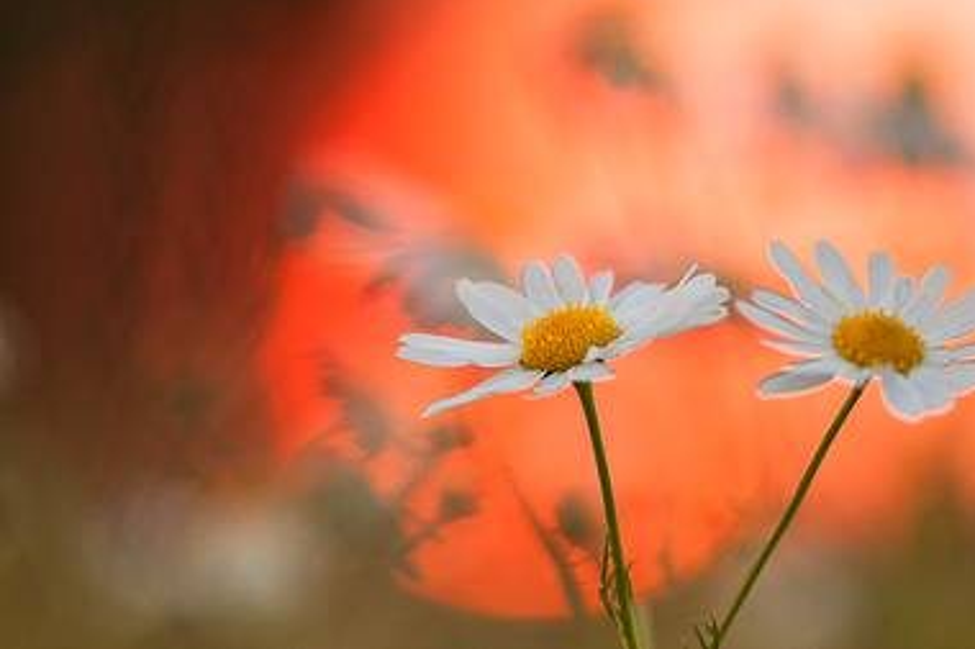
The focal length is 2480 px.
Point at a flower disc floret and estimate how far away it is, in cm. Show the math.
Pixel: (565, 337)
Edges: (519, 360), (614, 319)
Size in pixels = √((614 − 519)² + (360 − 319)²) = 103 px
Actual size ≈ 1.2 cm
Depth = focal length × actual size / size in pixels = 2480 × 1.2 / 103 = 28.9 cm
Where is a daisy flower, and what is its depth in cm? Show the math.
Pixel: (563, 327)
Edges: (401, 357), (727, 293)
Size in pixels = √((727 − 401)² + (357 − 293)²) = 332 px
Actual size ≈ 3.8 cm
Depth = focal length × actual size / size in pixels = 2480 × 3.8 / 332 = 28.4 cm
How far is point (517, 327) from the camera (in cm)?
29.4
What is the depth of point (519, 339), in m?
0.292
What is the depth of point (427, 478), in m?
0.376
